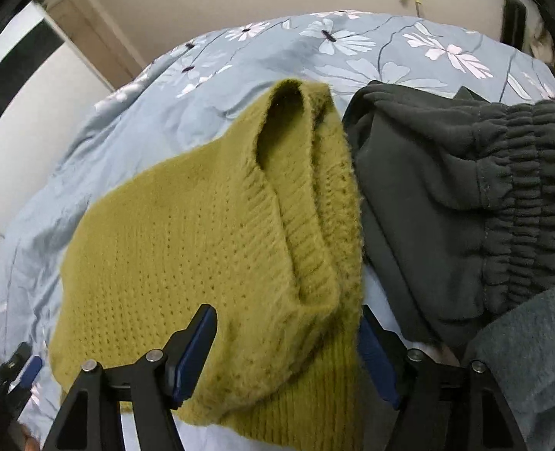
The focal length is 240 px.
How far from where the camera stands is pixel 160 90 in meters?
0.557

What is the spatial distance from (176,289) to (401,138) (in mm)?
179

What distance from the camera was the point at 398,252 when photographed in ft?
0.388

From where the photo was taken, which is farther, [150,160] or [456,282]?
[150,160]

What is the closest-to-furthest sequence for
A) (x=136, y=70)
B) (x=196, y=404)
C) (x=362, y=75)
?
(x=196, y=404) < (x=362, y=75) < (x=136, y=70)

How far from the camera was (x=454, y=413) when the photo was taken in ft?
0.137

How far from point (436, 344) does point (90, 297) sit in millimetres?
291

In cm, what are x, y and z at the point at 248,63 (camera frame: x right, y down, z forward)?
(-4.4, -24.6, 29.9)

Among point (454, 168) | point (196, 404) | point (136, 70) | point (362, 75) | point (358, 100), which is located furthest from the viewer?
point (136, 70)

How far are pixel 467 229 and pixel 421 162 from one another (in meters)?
0.042

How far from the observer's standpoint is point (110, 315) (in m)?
0.162

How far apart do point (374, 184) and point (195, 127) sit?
230 millimetres

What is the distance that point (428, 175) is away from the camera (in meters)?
0.103

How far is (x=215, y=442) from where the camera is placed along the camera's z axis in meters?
0.114

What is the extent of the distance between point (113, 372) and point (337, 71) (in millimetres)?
444

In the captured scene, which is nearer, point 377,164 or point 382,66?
point 377,164

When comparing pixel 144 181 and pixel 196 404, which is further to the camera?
pixel 144 181

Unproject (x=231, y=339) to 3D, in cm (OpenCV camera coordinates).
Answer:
(-2.6, 6.3, 12.1)

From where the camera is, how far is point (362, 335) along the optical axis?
88 mm

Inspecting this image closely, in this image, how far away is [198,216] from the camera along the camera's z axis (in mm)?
187

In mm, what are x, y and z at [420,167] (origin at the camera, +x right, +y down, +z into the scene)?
(74, -32, 107)

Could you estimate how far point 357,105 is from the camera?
0.164 m

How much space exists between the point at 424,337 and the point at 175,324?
0.530 ft
